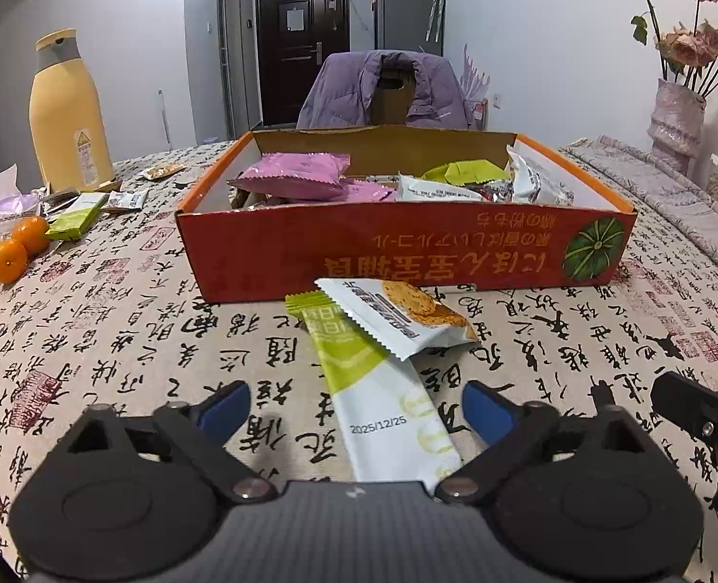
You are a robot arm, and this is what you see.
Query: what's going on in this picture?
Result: a black gripper is reaching toward a couple of snack packets lying in front of a red open box of more packets, on a table covered in a cloth printed with black characters.
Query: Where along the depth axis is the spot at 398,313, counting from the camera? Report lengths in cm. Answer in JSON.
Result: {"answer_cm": 17.6}
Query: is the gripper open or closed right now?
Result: it's open
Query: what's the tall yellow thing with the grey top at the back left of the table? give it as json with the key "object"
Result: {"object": "jug"}
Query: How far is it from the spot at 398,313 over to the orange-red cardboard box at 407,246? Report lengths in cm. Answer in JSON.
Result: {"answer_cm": 5.4}
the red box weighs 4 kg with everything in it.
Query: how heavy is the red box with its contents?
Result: 4 kg
